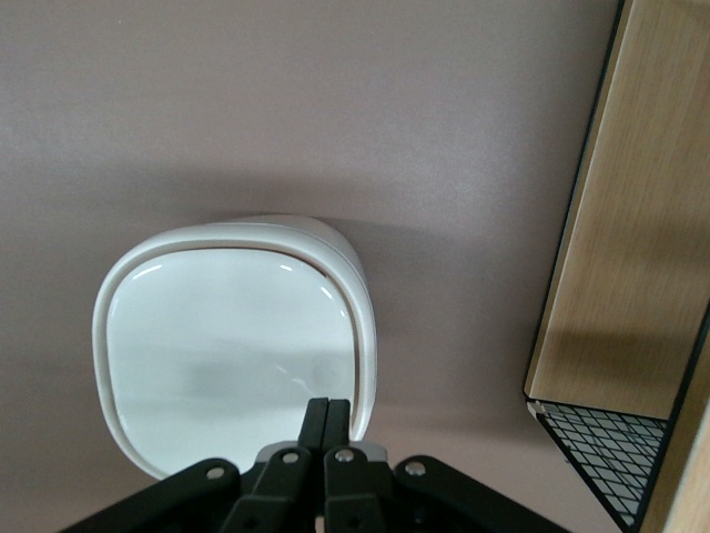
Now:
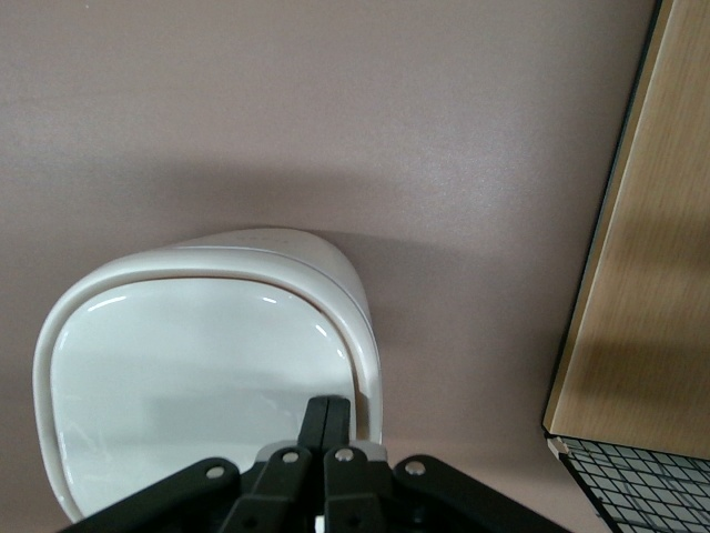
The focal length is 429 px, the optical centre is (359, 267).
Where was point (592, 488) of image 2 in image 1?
[563, 439]
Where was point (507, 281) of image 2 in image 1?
[490, 262]
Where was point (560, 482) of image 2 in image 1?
[538, 442]
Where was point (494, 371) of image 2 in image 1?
[479, 343]
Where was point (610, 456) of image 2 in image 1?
[583, 417]
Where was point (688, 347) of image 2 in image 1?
[650, 318]
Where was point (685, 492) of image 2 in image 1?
[645, 444]
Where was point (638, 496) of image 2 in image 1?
[603, 447]
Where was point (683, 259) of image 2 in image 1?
[644, 240]
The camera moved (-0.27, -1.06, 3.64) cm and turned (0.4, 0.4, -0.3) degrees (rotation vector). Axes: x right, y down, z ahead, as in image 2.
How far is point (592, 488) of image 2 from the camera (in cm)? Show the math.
Same point in image 1: (563, 439)
Lens distortion: small
With the camera's turn undone = (563, 439) rotated by (-0.4, -0.4, 0.3) degrees = (559, 443)
Parallax in y = 443 - 488 = -45 px
Pixels from centre = 443 - 267 = 176 px
Depth = (focal length * move down - pixels from centre * move ahead) / parallax = (429 * (-1.06) - 176 * 3.64) / (-45) = (-454.74 - 640.64) / (-45) = -1095.38 / (-45) = 24.3 cm
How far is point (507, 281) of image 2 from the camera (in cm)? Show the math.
Same point in image 1: (490, 262)
Lens distortion: small
With the camera's turn undone = (490, 262) rotated by (-0.4, -0.4, 0.3) degrees = (487, 266)
Parallax in x = 487 - 507 = -20 px
Pixels from centre = 487 - 359 = 128 px
Depth = (focal length * move right - pixels from centre * move ahead) / parallax = (429 * (-0.27) - 128 * 3.64) / (-20) = (-115.83 - 465.92) / (-20) = -581.75 / (-20) = 29.1 cm
